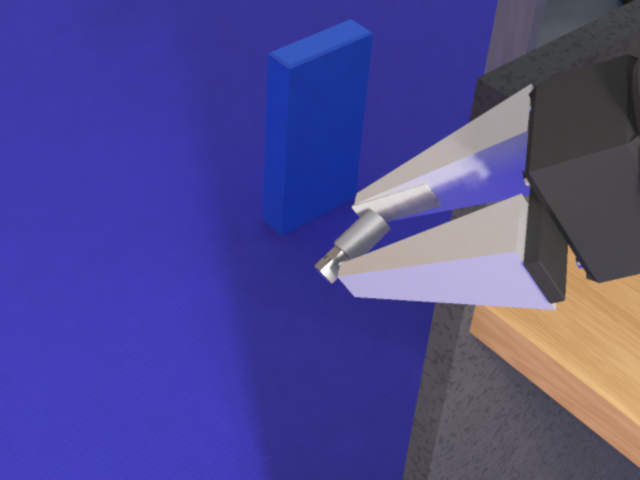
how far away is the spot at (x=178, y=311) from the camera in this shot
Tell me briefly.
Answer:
The spot at (x=178, y=311) is at a depth of 1.70 m.
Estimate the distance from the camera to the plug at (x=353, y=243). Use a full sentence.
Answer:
From the look of it, the plug at (x=353, y=243) is 0.42 m from the camera.
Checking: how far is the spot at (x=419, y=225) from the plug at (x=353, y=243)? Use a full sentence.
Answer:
Measured in 3D, the distance from the spot at (x=419, y=225) to the plug at (x=353, y=243) is 1.47 m.
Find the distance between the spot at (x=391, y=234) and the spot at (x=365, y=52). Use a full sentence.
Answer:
A straight line from the spot at (x=391, y=234) to the spot at (x=365, y=52) would be 0.33 m long.
